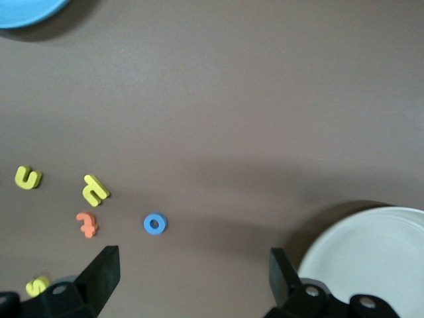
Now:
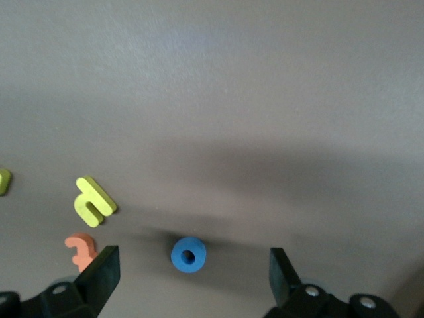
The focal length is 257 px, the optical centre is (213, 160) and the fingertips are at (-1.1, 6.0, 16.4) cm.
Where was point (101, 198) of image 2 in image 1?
[100, 188]
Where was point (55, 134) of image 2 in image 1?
[71, 148]
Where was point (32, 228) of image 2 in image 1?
[55, 208]
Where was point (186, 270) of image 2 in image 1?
[152, 232]
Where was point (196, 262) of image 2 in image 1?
[159, 227]
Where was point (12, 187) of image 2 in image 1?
[42, 182]
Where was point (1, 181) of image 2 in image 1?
[36, 178]
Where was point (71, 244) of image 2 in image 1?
[80, 218]
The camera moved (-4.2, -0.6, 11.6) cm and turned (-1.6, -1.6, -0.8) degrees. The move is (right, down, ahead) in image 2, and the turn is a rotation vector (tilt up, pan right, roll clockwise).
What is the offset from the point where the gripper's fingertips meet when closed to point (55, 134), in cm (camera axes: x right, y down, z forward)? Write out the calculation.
Match in image 1: (71, 148)
Lens distortion: small
Corrected for the turn = (71, 148) rotated by (1.6, 1.6, 0.8) degrees = (80, 139)
Disparity in x = 80 - 55 = 25 px
Pixels from centre = 80 - 213 = -133 px
Depth = (focal length * move right - pixels from centre * move ahead) / disparity = (257 * (-4.2) - (-133) * 11.6) / 25 = (-1079.4 - (-1542.8)) / 25 = 463.4 / 25 = 18.5 cm
Right of the camera = (x - centre x) * depth / focal length = (55 - 213) * 18.5 / 257 = -11.4 cm
Down from the camera = (y - centre y) * depth / focal length = (134 - 160) * 18.5 / 257 = -1.9 cm
From the fingertips = (right, down, depth) - fingertips = (-11.4, -1.9, 18.5) - (-1.1, 6.0, 16.4) = (-10.3, -7.9, 2.1) cm
Between the fingers? no
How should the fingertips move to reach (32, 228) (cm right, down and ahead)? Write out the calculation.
Match in image 1: (55, 208)
Lens distortion: small
Corrected for the turn = (55, 208) rotated by (1.6, 1.6, 0.8) degrees = (65, 198)
Disparity in x = 65 - 32 = 33 px
Pixels from centre = 65 - 213 = -148 px
Depth = (focal length * move right - pixels from centre * move ahead) / disparity = (257 * (-4.2) - (-148) * 11.6) / 33 = (-1079.4 - (-1716.8)) / 33 = 637.4 / 33 = 19.3 cm
Right of the camera ≈ -13.7 cm
Down from the camera ≈ 5.2 cm
From the fingertips = (right, down, depth) - fingertips = (-13.7, 5.2, 19.3) - (-1.1, 6.0, 16.4) = (-12.6, -0.8, 2.9) cm
Between the fingers? no
